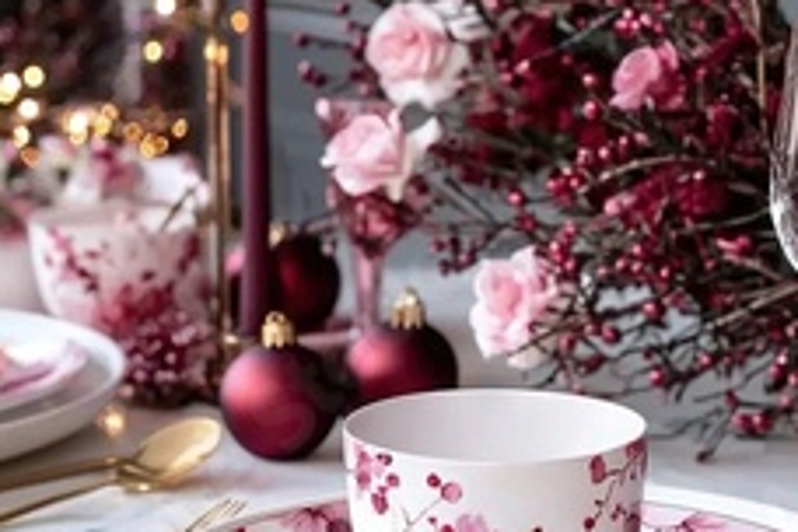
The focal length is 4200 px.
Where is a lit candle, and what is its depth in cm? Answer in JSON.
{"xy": [253, 64], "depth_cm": 191.3}
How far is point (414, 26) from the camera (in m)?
2.023
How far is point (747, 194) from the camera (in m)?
1.912
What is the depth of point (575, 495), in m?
1.490
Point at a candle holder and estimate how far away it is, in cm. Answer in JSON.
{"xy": [215, 148], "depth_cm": 208.0}
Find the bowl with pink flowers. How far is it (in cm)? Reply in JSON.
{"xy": [495, 509], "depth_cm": 148.3}
